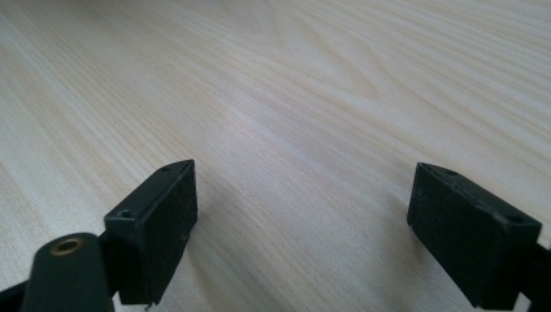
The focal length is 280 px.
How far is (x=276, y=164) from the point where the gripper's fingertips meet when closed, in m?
0.009

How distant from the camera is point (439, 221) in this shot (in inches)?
2.95

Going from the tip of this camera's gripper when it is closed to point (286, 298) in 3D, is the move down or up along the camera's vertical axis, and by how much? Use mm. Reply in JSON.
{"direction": "down", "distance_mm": 39}

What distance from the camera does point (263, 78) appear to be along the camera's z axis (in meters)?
0.14

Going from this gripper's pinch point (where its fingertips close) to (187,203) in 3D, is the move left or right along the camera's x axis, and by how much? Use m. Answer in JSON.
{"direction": "left", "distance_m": 0.034}

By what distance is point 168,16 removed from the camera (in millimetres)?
161

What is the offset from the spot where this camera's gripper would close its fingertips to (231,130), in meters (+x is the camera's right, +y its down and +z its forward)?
(-0.027, -0.017, 0.010)

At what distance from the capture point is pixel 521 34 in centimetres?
15.4

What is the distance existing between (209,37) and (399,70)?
0.10m

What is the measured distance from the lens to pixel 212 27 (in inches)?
6.12

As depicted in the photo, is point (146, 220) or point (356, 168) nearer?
point (146, 220)

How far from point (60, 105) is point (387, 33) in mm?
168

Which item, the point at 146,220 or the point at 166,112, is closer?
the point at 146,220

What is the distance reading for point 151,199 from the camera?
6.2cm

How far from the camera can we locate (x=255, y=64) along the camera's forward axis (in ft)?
0.46

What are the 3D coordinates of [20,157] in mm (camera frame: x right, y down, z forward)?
(-105, 1, 116)

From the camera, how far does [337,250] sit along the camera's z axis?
97mm

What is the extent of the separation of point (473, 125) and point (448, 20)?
0.07 m

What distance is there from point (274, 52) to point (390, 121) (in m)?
0.07

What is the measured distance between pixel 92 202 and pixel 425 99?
14.8 centimetres

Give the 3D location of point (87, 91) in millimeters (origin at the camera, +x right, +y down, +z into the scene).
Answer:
(-89, -30, 133)

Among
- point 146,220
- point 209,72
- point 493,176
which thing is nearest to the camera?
point 146,220

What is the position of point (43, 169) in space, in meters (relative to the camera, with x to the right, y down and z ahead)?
(-0.093, 0.006, 0.113)

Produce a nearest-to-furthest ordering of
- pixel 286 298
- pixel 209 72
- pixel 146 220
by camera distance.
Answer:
pixel 146 220 < pixel 286 298 < pixel 209 72

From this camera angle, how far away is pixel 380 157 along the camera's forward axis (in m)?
0.12

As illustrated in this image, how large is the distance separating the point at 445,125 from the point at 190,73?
0.12m

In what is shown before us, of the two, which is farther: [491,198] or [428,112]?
[428,112]
